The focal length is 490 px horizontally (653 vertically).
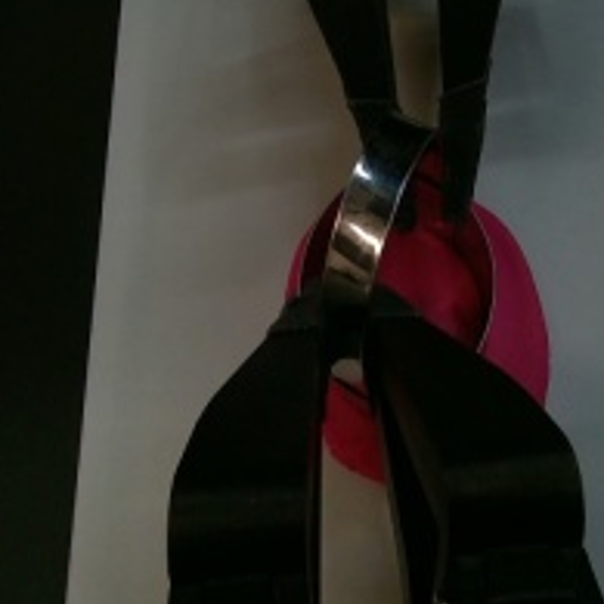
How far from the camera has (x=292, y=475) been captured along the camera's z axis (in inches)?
2.91

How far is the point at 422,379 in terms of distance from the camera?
0.096 metres

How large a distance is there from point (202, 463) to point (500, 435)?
4.7 cm

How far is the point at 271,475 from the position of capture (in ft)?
0.243

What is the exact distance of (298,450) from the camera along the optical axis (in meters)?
0.078

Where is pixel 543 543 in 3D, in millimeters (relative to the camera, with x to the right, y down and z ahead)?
(36, 27, 70)

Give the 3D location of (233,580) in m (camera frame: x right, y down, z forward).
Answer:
(-0.010, 0.030, 0.072)

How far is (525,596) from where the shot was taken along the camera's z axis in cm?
6.7

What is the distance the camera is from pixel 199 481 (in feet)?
0.243

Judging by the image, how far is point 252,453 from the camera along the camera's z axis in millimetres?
78

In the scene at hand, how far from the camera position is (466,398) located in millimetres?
88

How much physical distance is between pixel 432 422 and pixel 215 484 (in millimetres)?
37

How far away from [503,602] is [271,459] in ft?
0.119

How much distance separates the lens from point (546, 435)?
7.5cm

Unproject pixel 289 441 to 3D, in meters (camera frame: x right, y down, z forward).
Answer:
(-0.002, 0.017, 0.081)
